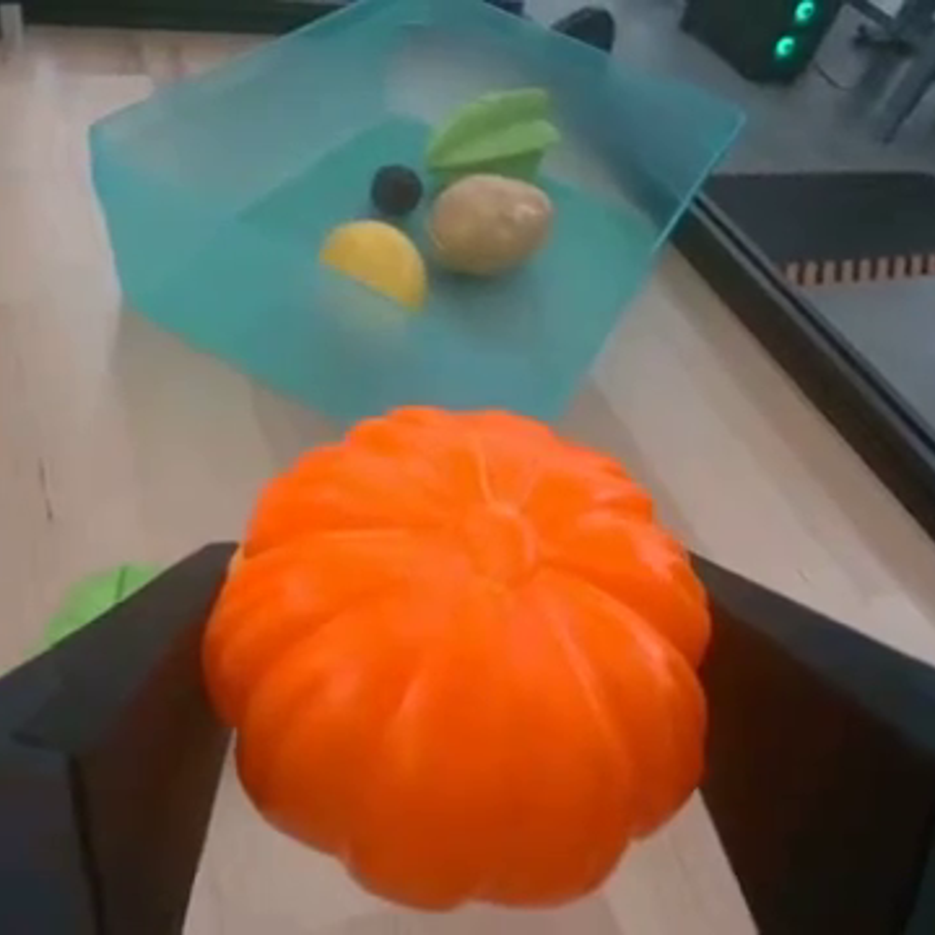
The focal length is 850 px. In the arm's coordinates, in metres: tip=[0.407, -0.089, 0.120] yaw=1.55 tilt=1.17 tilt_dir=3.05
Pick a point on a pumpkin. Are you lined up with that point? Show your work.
Pumpkin: pixel (455, 648)
Spot straight below the gripper: (440, 602)
Gap right in the picture: about -0.007 m
Gap up in the picture: about -0.023 m
Picture right, in the arm's axes = (cos(yaw), sin(yaw)) = (cos(1.55), sin(1.55)) = (0.021, 1.000)
Picture up, in the arm's axes = (-sin(yaw), cos(yaw)) = (-1.000, 0.021)
Move = gap right * picture right + gap up * picture up = -0.007 * (0.021, 1.000) + (-0.023) * (-1.000, 0.021) = (0.023, -0.007) m
Target = tip + move = (0.407, -0.089) + (0.023, -0.007) = (0.430, -0.096) m
Distance to move = sqrt(0.023^2 + (-0.007)^2) = 0.024 m
Lined up (within 0.02 m)? 0.024 >= 0.02, so no
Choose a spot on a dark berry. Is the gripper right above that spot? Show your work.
Dark berry: pixel (396, 190)
Spot straight below the gripper: (440, 602)
Gap right in the picture: about 0.022 m, ignoring height (the point only appears left of the landing spot because of the viewpoint)
Gap up in the picture: about 0.300 m
Picture right, in the arm's axes = (cos(yaw), sin(yaw)) = (cos(1.55), sin(1.55)) = (0.021, 1.000)
Picture up, in the arm's axes = (-sin(yaw), cos(yaw)) = (-1.000, 0.021)
Move = gap right * picture right + gap up * picture up = 0.022 * (0.021, 1.000) + 0.300 * (-1.000, 0.021) = (-0.300, 0.028) m
Target = tip + move = (0.407, -0.089) + (-0.300, 0.028) = (0.107, -0.061) m
Distance to move = sqrt((-0.300)^2 + 0.028^2) = 0.301 m
Lined up (within 0.02 m)? 0.301 >= 0.02, so no
